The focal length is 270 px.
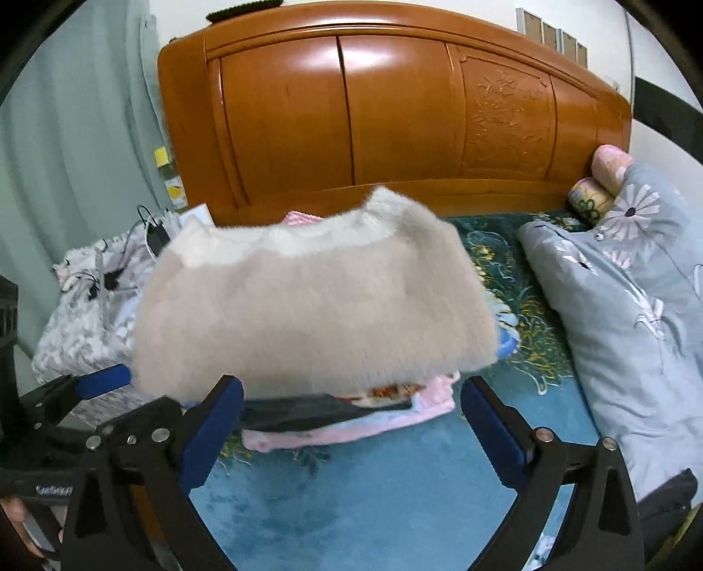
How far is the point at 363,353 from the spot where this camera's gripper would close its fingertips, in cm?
4.7

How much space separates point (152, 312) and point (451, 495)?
0.387 meters

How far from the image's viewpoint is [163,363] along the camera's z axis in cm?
18.0

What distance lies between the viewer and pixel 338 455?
30.8cm

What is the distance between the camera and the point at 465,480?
265mm

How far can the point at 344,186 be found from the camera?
60.6 centimetres

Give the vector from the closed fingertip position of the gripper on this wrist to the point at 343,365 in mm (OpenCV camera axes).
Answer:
(-5, 5, 47)

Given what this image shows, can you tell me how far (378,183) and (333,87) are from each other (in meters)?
0.261

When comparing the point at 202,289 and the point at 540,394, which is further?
the point at 540,394

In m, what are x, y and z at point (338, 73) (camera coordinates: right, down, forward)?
(-0.020, -0.479, 0.410)

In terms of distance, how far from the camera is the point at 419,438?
0.316 m

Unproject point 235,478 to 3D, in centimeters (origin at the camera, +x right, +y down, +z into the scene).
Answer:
(-15.1, 23.5, 28.1)

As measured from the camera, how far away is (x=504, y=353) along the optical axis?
389mm

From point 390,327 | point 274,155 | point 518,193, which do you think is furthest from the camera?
point 518,193

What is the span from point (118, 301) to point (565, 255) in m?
0.903

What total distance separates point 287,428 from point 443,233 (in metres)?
0.270

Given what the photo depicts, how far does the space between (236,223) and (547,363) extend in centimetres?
74.7

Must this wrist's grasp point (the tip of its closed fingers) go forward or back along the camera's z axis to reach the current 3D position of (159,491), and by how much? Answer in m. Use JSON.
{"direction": "back", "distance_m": 0.089}

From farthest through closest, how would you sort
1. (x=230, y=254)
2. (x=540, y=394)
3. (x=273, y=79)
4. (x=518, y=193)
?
(x=518, y=193)
(x=273, y=79)
(x=540, y=394)
(x=230, y=254)

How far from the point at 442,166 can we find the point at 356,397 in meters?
0.606

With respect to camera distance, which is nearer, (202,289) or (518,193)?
(202,289)

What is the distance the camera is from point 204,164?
49.8 centimetres

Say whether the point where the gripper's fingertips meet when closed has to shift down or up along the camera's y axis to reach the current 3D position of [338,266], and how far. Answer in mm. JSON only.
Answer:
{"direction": "up", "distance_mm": 65}

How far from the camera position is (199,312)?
0.198 meters

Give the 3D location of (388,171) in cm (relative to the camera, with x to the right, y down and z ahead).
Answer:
(9.6, -31.6, 59.2)

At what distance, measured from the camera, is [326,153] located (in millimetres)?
542

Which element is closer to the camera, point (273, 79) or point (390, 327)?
point (390, 327)
